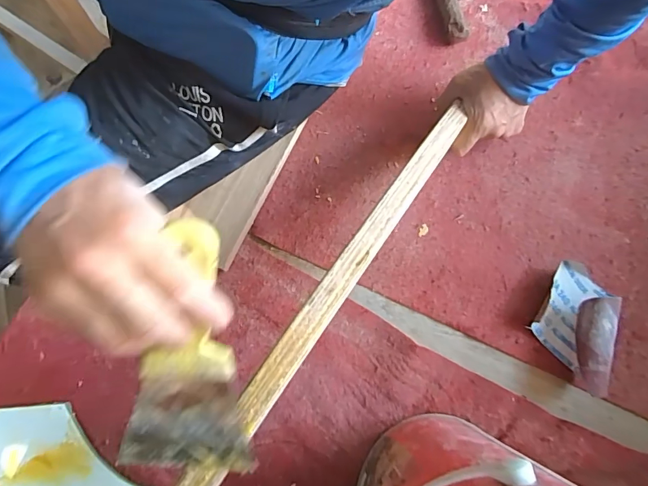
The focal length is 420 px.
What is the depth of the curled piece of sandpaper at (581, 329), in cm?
46.8
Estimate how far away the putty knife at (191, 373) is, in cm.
28.7
